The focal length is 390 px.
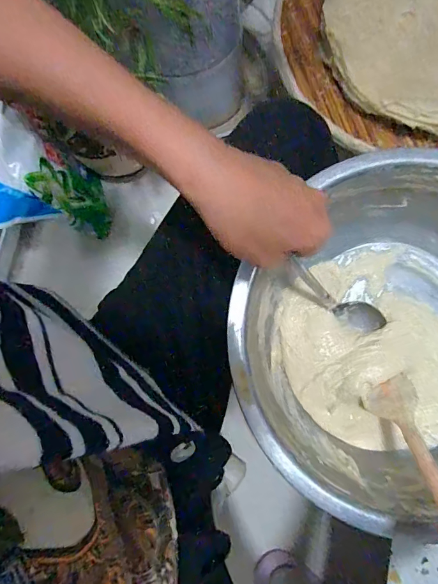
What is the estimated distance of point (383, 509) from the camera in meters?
0.337

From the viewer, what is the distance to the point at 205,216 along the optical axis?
0.223m

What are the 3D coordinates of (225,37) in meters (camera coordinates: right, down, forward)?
(0.015, -0.418, 0.634)

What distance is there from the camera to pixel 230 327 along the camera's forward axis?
36.2cm

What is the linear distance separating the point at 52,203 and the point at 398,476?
0.628m

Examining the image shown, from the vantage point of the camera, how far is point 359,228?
17.46 inches

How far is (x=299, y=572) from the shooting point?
65.8cm

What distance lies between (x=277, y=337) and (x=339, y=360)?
0.244 feet

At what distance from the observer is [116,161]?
79.6 centimetres

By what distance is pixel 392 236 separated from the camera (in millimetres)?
446

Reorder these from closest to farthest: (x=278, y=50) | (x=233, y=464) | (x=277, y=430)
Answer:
(x=277, y=430) < (x=278, y=50) < (x=233, y=464)

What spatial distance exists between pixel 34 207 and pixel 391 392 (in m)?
0.588

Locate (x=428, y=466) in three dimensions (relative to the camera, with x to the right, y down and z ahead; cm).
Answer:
(17.8, 14.6, 31.5)

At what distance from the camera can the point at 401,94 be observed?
55.2cm

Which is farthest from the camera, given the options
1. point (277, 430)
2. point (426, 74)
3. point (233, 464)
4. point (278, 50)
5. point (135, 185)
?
point (135, 185)

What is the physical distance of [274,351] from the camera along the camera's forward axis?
433mm

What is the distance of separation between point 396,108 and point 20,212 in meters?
0.595

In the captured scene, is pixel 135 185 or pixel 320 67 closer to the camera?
pixel 320 67

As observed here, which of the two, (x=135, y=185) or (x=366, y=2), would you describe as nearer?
(x=366, y=2)

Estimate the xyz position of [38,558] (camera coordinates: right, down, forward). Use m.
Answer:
(-0.080, 0.121, 0.195)

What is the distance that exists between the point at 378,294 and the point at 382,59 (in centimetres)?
39.1

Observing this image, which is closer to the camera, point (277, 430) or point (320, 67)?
point (277, 430)

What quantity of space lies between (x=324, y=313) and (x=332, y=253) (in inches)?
3.17
